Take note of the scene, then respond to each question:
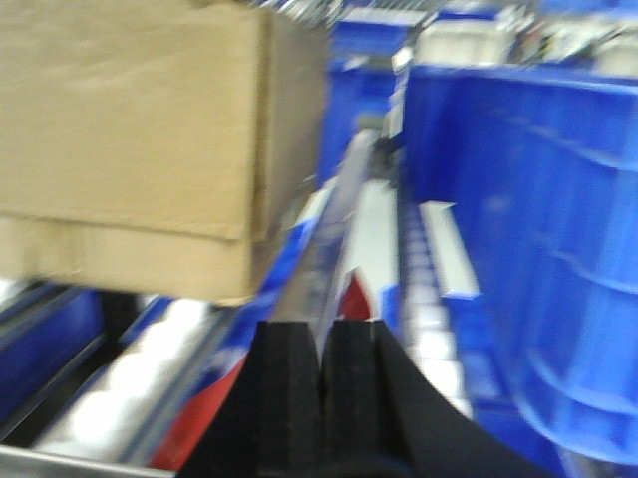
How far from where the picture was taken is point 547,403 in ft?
0.82

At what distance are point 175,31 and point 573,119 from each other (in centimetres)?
22.7

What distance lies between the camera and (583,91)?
9.78 inches

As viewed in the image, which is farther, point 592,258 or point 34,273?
point 34,273

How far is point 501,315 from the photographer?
33.6 cm

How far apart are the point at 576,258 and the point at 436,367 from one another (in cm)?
11.1

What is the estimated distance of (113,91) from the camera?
30.8 centimetres

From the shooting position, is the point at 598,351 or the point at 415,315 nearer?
the point at 598,351

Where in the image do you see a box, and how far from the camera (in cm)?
(151,139), 31.5 cm

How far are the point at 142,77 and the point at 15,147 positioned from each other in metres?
0.10

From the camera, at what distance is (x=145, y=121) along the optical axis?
0.31m

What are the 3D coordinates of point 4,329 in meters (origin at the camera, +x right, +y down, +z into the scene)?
(-0.222, 0.075, 0.348)

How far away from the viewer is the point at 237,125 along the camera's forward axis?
0.31m

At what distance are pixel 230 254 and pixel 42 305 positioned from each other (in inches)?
6.39

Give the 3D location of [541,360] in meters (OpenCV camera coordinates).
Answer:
(0.117, 0.073, 0.263)

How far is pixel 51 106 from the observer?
0.32m

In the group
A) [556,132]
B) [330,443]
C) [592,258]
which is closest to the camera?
[330,443]

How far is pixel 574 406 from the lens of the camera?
0.23 metres
